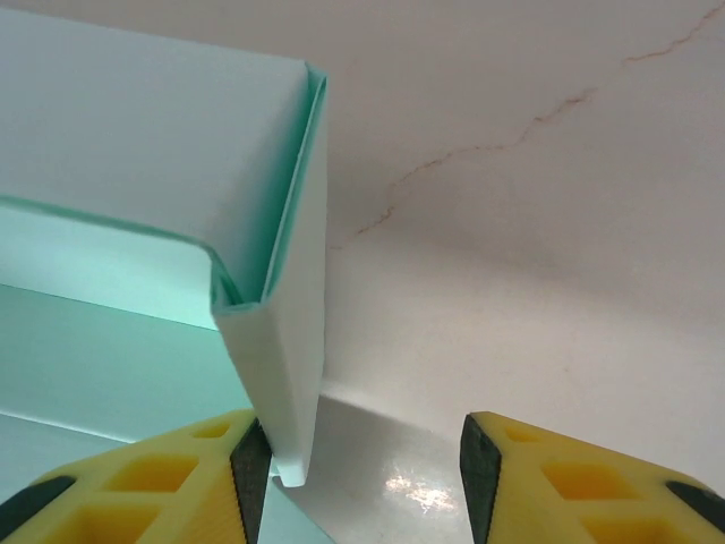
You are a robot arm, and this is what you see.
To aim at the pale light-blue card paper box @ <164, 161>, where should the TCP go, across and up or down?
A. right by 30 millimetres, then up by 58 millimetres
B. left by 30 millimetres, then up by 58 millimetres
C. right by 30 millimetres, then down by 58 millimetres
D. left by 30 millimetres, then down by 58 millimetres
B. left by 30 millimetres, then up by 58 millimetres
